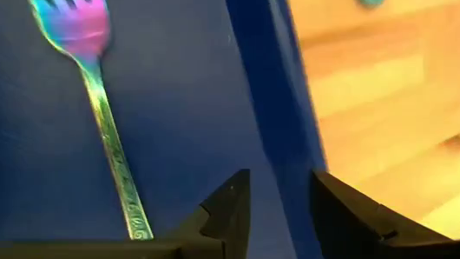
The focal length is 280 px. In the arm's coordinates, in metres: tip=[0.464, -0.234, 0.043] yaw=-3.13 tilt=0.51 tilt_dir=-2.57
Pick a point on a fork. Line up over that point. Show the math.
Fork: pixel (88, 81)
Where the gripper would land: (232, 164)
Error right in the image ≈ -0.067 m
Error up in the image ≈ 0.042 m
Image right, in the arm's axes = (cos(yaw), sin(yaw)) = (cos(-3.13), sin(-3.13)) = (-1.000, -0.012)
Image up, in the arm's axes = (-sin(yaw), cos(yaw)) = (0.012, -1.000)
Move = error right × image right + error up × image up = -0.067 × (-1.000, -0.012) + 0.042 × (0.012, -1.000) = (0.068, -0.041) m
New position = tip + move = (0.464, -0.234) + (0.068, -0.041) = (0.532, -0.275) m
Distance to move = √(0.068² + (-0.041)²) = 0.079 m
Lined up already (within 0.02 m)? 0.079 ≥ 0.02, so no
